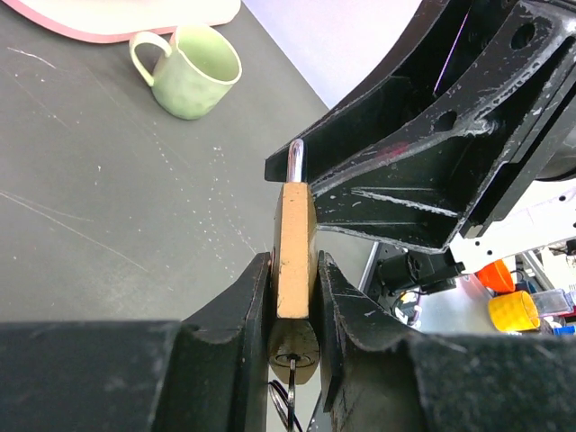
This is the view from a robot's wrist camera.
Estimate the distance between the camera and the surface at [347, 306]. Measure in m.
0.088 metres
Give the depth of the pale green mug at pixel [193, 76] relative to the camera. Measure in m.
0.399 metres
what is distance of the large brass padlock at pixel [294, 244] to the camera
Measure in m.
0.106 metres
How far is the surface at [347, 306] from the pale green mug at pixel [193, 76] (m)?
0.382 metres
